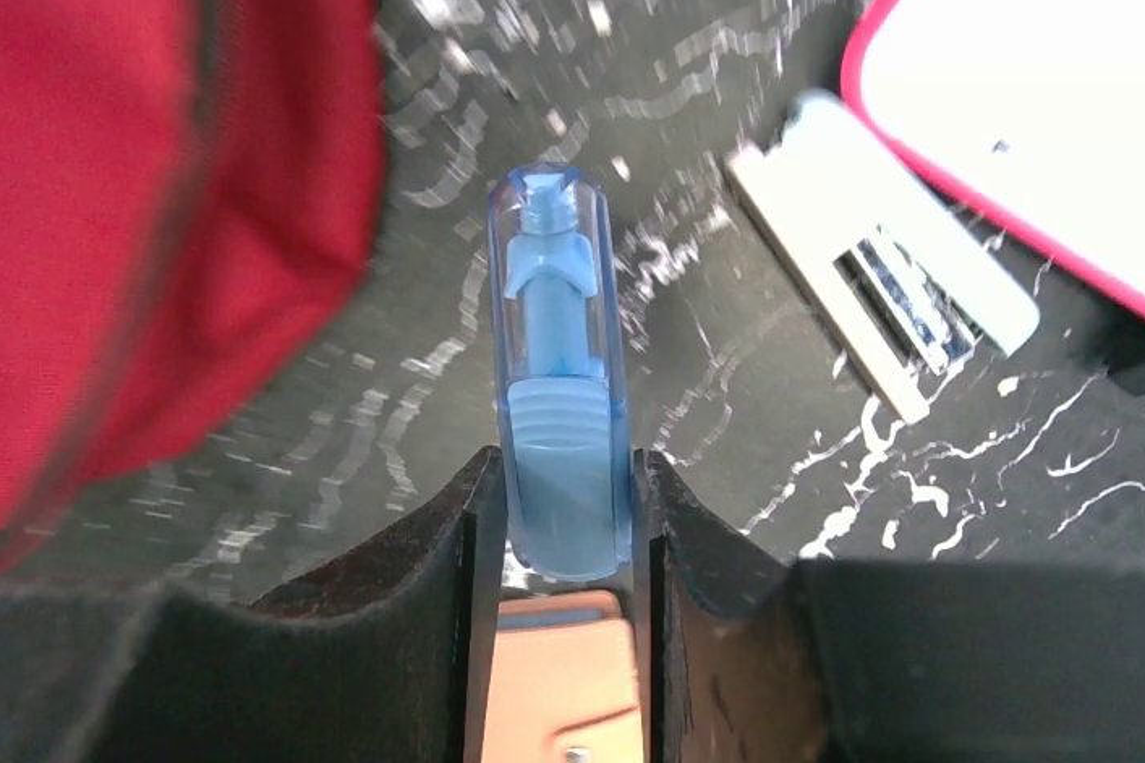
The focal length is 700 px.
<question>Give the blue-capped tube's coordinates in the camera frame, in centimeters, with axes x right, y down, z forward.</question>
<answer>(-0.9, -1.1, 12.8)</answer>
